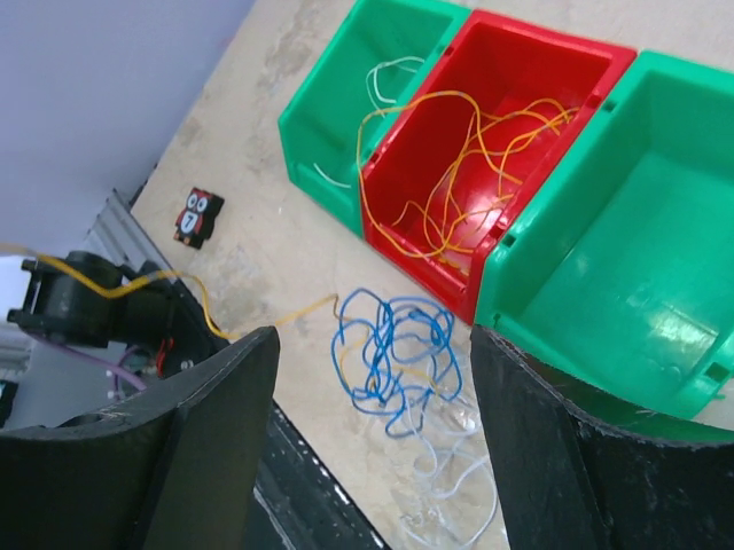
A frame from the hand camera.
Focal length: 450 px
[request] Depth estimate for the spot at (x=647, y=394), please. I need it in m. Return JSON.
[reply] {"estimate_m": 0.262}
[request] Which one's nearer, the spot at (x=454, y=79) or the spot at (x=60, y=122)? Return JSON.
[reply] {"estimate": "spot at (x=454, y=79)"}
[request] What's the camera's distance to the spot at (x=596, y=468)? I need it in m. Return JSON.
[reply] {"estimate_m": 0.063}
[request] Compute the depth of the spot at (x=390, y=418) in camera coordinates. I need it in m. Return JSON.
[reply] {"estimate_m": 0.349}
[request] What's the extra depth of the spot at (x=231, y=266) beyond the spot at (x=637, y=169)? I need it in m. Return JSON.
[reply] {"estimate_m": 0.205}
